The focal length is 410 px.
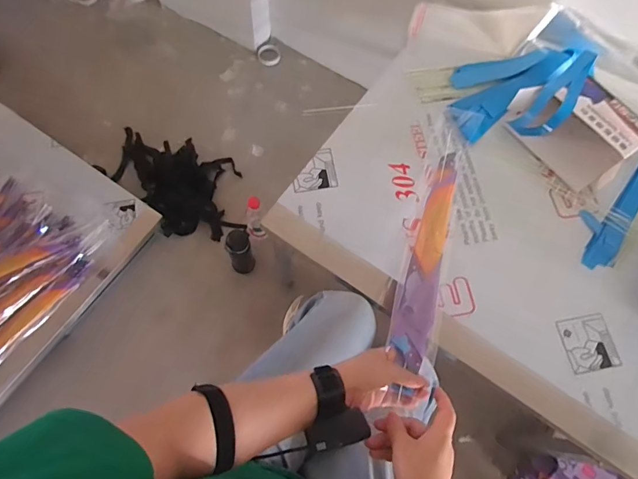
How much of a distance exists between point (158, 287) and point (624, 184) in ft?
3.669

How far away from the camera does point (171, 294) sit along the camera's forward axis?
1119 mm

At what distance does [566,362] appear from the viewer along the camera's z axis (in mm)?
733

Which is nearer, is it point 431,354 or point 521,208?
point 431,354

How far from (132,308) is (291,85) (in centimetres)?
89.8

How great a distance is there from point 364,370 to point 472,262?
1.220 ft

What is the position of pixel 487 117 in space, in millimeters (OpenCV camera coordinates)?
(364, -265, 909)

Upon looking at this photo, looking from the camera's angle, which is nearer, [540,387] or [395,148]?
[540,387]

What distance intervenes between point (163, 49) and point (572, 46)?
1.276m

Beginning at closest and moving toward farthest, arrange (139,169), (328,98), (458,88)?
1. (458,88)
2. (139,169)
3. (328,98)

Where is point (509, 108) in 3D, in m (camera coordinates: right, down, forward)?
(0.408, -0.283, 0.905)

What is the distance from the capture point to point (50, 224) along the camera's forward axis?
1086mm

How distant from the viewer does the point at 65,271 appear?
1055 millimetres

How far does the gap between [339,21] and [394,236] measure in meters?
0.765

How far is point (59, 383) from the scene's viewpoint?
0.997 meters

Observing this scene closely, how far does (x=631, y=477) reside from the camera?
66.5cm

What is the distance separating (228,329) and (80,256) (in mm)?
442

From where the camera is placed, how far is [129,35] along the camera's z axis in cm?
145.8

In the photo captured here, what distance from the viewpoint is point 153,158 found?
1.288 metres

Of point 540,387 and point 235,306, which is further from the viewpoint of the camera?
point 235,306

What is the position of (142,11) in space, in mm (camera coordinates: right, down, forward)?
(-667, -860, 1514)

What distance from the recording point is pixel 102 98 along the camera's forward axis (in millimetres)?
1374

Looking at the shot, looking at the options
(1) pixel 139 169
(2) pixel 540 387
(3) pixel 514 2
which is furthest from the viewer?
(1) pixel 139 169
